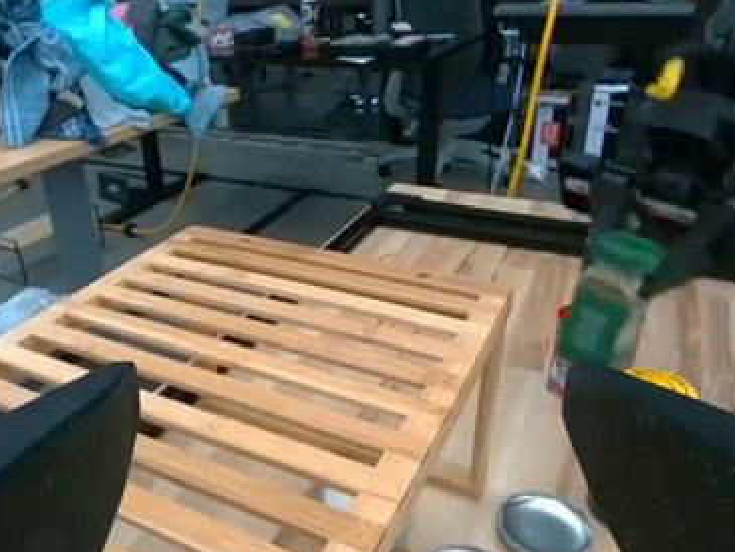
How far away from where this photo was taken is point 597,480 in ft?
0.334

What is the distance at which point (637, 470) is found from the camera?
91mm

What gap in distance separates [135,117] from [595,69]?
240.6cm

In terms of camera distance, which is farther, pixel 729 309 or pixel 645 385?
pixel 729 309

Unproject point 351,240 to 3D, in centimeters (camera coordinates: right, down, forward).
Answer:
(-2.4, -4.7, 87.3)

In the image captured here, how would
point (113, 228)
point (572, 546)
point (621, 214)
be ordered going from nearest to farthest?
point (572, 546)
point (621, 214)
point (113, 228)

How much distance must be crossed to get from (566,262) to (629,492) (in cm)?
77.6

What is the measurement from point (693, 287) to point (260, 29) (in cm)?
179.1

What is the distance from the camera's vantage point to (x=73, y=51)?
3.884 ft

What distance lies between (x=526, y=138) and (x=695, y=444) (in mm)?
1200

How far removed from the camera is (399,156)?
3158mm

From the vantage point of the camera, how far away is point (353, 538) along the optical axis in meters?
0.247

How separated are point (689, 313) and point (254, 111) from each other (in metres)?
3.209

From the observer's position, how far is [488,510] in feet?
1.575

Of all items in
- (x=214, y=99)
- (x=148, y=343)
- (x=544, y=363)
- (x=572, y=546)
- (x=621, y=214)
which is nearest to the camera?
(x=148, y=343)

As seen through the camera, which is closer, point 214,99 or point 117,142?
point 117,142

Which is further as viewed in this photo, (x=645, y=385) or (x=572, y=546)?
(x=572, y=546)

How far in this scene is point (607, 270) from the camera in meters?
0.470

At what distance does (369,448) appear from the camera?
0.293m

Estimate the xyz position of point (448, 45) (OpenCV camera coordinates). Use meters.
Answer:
(0.258, -0.762, 2.206)

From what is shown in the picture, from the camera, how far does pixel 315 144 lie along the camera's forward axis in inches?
135.92

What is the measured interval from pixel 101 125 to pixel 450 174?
185.3cm

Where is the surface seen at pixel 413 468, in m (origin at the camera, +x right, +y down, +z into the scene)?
(0.019, 0.082, 0.281)
